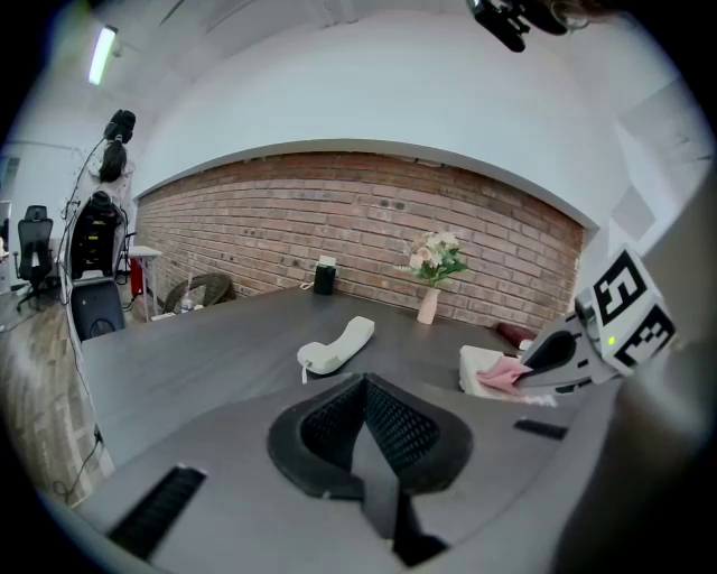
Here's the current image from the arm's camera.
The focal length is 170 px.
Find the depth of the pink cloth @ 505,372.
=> approximately 0.157 m
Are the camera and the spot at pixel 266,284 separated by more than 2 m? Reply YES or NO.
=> NO
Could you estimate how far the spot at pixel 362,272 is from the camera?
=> approximately 0.775 m
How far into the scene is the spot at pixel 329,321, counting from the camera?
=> approximately 0.449 m
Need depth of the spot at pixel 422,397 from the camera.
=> approximately 0.070 m
